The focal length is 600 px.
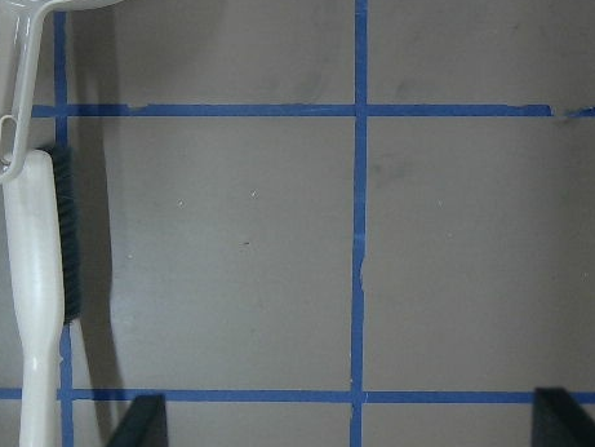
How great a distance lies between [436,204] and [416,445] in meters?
0.204

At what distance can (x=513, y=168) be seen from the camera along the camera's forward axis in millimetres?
483

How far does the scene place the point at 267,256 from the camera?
1.630 ft

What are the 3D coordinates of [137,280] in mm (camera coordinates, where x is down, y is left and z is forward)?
(47, 133, 502)

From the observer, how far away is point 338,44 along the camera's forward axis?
47.3cm

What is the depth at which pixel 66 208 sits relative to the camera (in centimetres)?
49.0

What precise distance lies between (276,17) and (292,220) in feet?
0.537

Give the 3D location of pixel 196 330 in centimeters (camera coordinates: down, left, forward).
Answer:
(8.8, 8.4, 50.6)

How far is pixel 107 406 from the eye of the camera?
516 mm

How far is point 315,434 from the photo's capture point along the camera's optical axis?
0.516m

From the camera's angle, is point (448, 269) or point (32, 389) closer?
point (32, 389)

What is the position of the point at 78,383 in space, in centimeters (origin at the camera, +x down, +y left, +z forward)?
(13.4, 18.5, 51.4)

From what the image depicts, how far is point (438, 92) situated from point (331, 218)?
0.134 metres

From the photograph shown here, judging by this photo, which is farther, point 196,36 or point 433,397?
point 433,397

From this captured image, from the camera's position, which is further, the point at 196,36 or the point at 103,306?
the point at 103,306

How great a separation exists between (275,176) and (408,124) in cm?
11.5

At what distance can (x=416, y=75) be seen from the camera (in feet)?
1.557

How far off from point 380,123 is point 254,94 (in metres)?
0.104

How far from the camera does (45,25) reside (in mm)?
477

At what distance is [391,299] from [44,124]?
31.8 cm

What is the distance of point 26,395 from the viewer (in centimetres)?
44.8
